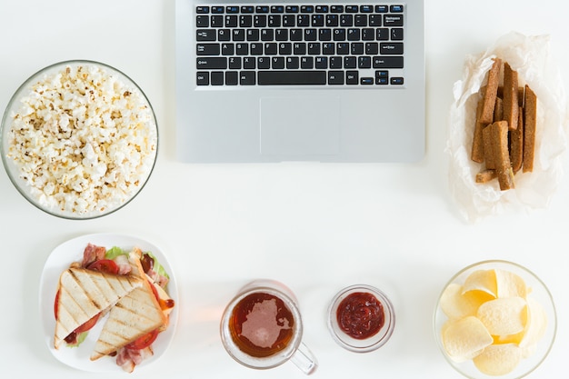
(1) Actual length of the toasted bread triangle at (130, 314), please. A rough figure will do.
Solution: 16 cm.
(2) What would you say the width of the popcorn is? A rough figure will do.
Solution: 19 cm.
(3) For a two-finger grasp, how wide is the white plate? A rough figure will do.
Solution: 18 cm.
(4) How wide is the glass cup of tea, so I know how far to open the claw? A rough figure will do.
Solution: 14 cm.
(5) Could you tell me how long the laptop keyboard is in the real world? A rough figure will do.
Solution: 27 cm.
